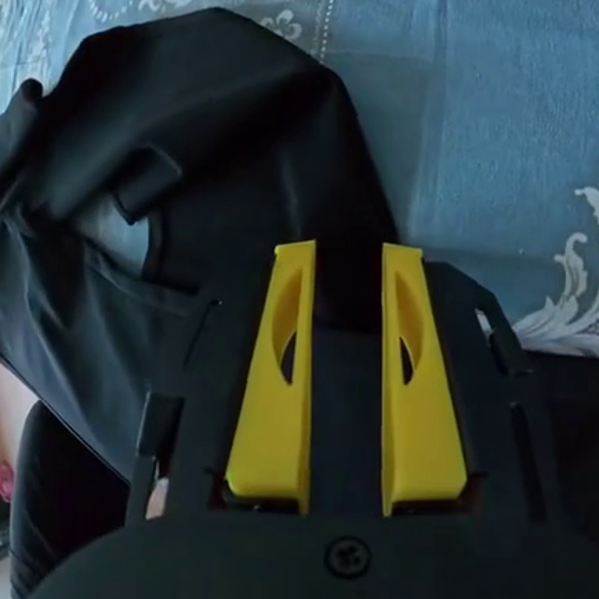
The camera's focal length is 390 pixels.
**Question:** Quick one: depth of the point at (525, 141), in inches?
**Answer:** 6 inches

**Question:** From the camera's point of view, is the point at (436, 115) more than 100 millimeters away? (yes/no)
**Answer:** yes

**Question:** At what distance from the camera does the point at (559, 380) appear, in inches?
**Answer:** 6 inches

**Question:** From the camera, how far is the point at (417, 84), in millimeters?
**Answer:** 167 millimeters

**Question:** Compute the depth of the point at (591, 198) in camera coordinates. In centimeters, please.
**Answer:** 13 centimeters

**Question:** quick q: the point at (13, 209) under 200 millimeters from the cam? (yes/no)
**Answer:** no

